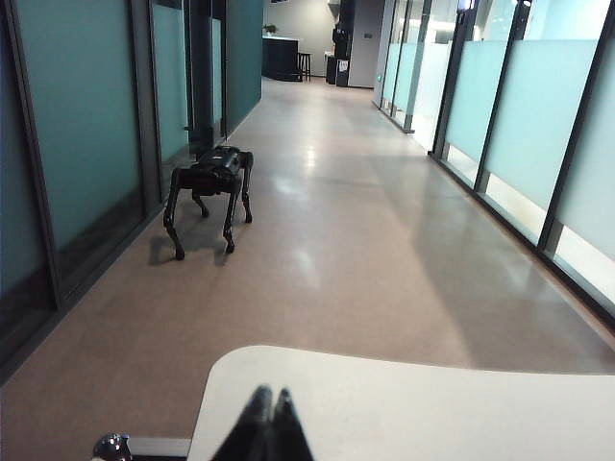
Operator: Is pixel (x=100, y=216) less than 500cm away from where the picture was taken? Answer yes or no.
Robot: Yes
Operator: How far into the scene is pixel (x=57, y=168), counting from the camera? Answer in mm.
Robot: 1554mm
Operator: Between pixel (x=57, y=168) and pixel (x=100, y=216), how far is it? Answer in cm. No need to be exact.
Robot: 41cm
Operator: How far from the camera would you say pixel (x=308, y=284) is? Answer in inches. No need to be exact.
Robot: 80in
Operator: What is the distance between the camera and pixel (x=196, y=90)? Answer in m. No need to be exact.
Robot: 3.32m
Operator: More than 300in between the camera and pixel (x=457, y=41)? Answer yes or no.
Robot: No
